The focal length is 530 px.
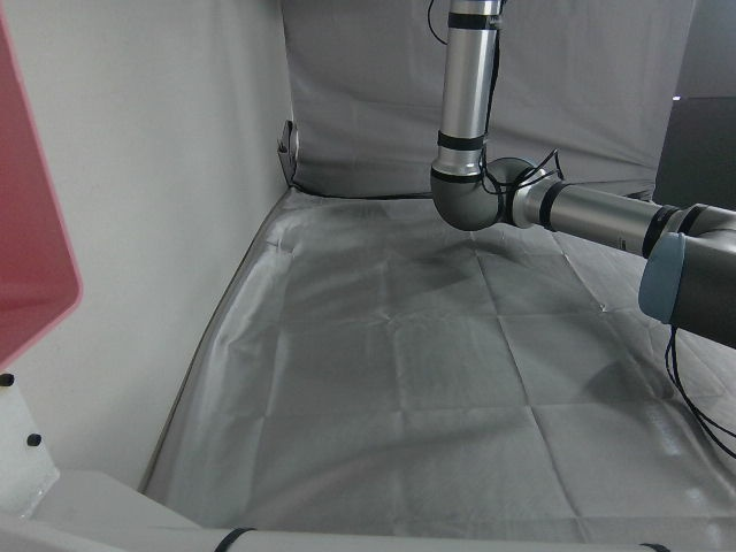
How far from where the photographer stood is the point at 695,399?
2.419 feet

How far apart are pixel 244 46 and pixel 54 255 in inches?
30.14

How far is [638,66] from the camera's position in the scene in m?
1.249

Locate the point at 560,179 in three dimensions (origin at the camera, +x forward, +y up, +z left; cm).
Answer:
(97.6, 17.6, -35.1)

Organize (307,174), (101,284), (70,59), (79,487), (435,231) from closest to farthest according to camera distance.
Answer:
(79,487), (70,59), (101,284), (435,231), (307,174)

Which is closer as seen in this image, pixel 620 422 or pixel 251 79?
pixel 620 422

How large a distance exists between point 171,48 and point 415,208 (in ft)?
2.463

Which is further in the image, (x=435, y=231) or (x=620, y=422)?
(x=435, y=231)

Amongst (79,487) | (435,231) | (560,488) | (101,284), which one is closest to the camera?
(79,487)

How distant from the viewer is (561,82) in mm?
1277

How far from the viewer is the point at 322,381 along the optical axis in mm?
777

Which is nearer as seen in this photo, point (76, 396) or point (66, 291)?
point (66, 291)

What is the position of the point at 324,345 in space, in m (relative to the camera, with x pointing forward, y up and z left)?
(0.846, -0.112, 0.072)

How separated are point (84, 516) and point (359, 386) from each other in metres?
0.412

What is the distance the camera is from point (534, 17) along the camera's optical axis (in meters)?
1.219

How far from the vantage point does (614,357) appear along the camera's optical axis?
0.820 m

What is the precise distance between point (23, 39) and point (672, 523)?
787mm

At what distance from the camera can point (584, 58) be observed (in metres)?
1.249

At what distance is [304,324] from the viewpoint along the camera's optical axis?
892mm

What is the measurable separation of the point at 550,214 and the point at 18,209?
825mm

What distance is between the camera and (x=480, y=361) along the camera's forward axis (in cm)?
81.4

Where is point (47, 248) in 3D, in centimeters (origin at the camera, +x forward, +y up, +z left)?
(33.5, 1.7, 20.4)

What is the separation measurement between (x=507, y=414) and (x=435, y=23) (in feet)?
3.054
